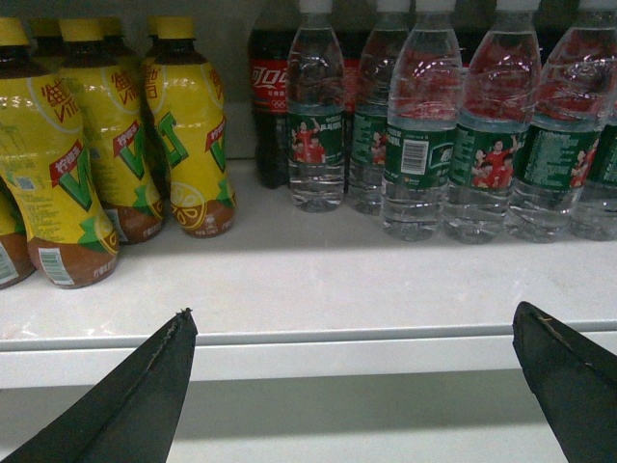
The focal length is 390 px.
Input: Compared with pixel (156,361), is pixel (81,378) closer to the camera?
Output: No
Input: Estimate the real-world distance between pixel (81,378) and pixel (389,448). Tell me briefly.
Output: The vector from pixel (81,378) to pixel (389,448) has a length of 35.5cm.
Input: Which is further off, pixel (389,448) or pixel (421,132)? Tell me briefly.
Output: Out of pixel (389,448) and pixel (421,132), the one further from the camera is pixel (389,448).
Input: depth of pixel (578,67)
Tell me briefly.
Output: The range from the camera to pixel (578,67) is 31.4cm.
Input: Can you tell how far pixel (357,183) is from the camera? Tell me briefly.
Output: Pixel (357,183) lies at roughly 44.5cm from the camera.
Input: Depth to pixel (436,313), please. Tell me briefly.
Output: From the viewpoint of this photo, pixel (436,313) is 30.6cm away.
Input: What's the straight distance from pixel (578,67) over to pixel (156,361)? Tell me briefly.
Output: Measured in 3D, the distance from pixel (578,67) to pixel (156,361) is 38.0cm.
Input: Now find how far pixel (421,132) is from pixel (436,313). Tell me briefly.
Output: Straight-line distance, pixel (436,313) to pixel (421,132): 15.6cm.
